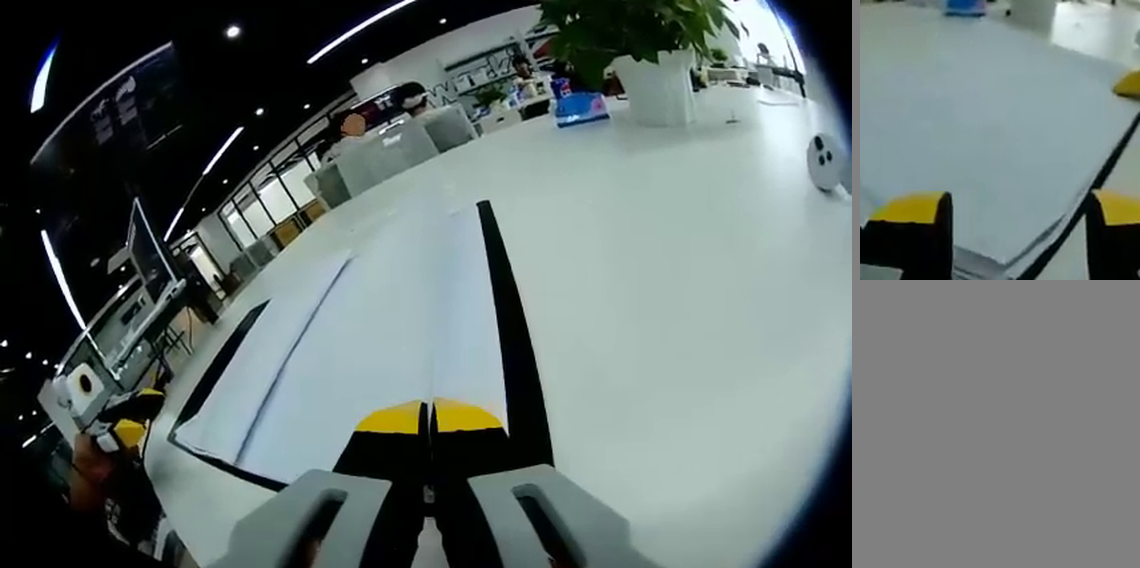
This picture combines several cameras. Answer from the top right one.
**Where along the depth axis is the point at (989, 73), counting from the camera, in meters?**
around 0.434 m

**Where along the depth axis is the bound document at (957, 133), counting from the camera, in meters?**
around 0.282 m

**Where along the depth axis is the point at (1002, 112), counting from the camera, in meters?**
around 0.326 m

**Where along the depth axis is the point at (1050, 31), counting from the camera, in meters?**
around 0.777 m

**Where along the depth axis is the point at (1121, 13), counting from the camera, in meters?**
around 1.340 m

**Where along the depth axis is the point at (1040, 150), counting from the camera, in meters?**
around 0.266 m

